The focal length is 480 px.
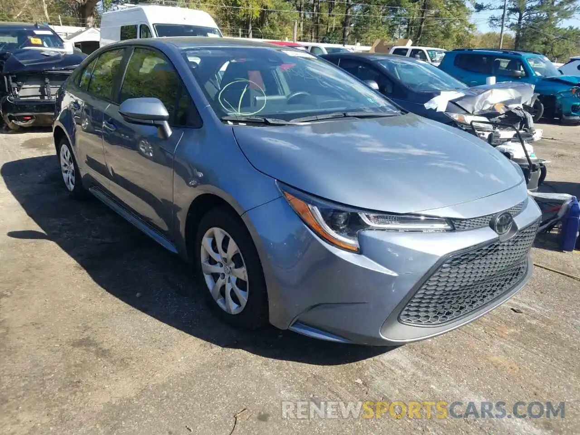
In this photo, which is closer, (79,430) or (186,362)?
(79,430)

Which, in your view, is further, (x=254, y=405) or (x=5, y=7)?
(x=5, y=7)

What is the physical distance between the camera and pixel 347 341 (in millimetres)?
2369

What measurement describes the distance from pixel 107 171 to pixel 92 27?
2346 centimetres

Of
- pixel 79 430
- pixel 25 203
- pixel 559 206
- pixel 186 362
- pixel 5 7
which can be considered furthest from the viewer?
pixel 5 7

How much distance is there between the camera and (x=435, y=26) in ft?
148

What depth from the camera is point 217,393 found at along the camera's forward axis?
2.37 m

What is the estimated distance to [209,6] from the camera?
37.1m

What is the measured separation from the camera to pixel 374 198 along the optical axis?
2252 mm

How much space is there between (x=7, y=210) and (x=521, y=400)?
15.6ft

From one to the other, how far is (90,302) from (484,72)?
475 inches

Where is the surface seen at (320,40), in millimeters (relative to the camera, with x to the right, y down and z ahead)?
(2769, -16262, 44188)

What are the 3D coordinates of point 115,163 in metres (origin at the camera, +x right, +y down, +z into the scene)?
(-1.36, -0.42, 3.75)

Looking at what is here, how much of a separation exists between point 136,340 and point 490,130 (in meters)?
4.09

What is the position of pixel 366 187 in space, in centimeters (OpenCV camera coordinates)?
(37, -14, 230)

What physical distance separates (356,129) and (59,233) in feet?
9.42

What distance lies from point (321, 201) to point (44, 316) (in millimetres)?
1974

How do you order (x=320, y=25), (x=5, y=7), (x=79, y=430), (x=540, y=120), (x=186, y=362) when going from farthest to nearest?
(x=320, y=25)
(x=5, y=7)
(x=540, y=120)
(x=186, y=362)
(x=79, y=430)

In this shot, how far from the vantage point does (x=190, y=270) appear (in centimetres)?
362

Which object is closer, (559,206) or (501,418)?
(501,418)

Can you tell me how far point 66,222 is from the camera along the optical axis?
4531mm

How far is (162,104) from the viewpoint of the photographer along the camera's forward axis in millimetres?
3020

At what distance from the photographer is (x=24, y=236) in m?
4.20
